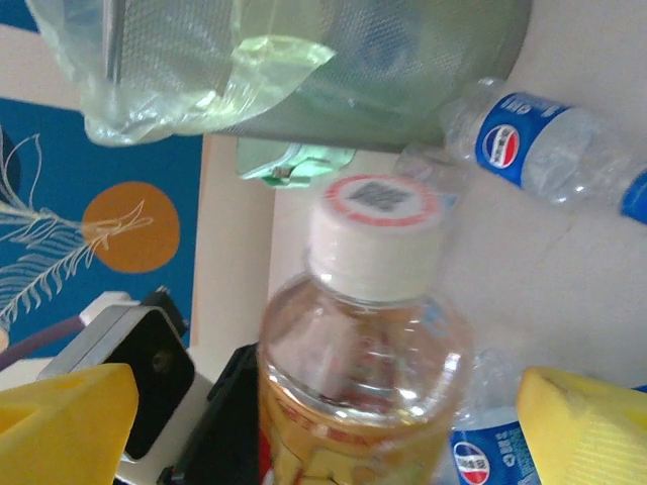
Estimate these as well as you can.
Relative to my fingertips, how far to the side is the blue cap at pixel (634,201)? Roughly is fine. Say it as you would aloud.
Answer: sixteen centimetres to the right
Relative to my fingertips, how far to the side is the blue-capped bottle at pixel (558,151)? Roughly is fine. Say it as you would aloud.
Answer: thirteen centimetres to the right
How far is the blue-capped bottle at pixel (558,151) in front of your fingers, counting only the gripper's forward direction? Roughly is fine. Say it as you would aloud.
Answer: fifteen centimetres
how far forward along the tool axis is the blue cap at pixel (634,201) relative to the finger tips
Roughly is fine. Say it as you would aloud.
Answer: twelve centimetres
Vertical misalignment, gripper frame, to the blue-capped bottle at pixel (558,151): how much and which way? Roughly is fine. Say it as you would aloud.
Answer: two centimetres up
